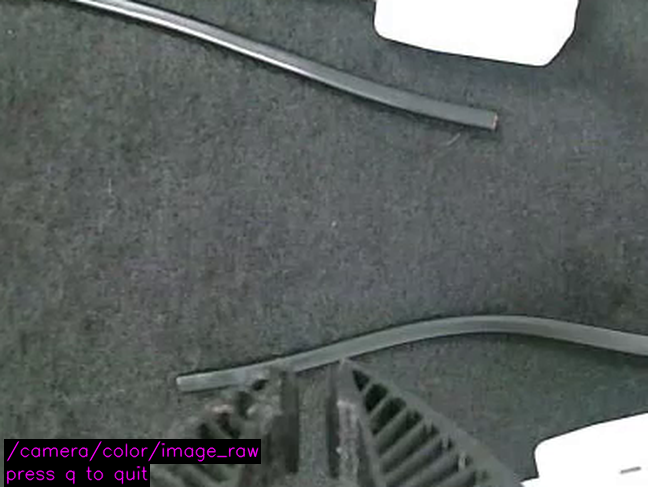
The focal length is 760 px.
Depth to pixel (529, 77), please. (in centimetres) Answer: 20.3
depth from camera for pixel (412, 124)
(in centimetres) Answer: 20.3
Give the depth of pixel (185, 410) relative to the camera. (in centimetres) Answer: 19.5
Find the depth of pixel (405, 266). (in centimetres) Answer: 19.8
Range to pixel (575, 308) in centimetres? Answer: 19.4
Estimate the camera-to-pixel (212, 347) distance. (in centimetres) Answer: 19.7
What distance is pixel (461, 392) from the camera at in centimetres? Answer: 19.3
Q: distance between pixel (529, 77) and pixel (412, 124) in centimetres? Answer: 3.4
